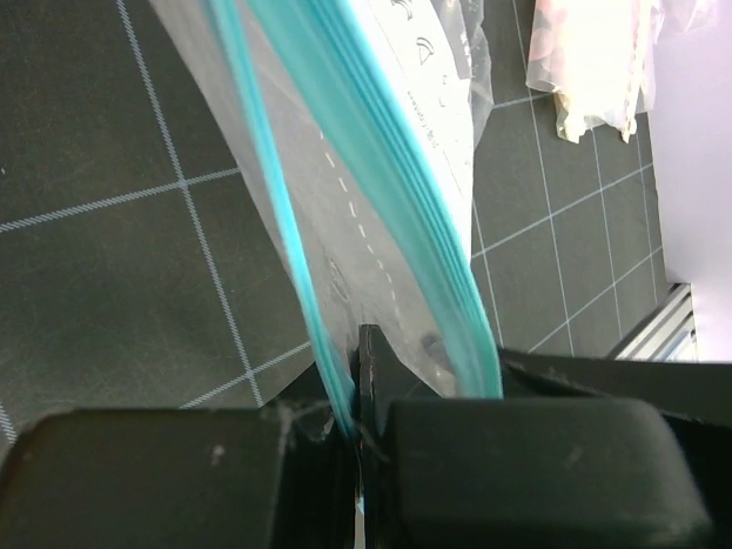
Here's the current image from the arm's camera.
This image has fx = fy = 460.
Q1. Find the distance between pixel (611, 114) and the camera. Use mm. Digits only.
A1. 466

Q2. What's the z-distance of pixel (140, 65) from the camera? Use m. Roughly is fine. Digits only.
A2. 0.22

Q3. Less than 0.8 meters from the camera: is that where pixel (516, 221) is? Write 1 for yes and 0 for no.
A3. 1

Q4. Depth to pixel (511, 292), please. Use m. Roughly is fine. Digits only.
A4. 0.40

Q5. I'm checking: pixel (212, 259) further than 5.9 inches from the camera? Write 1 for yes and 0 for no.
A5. 1

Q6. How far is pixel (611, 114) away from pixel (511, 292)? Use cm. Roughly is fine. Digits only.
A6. 23

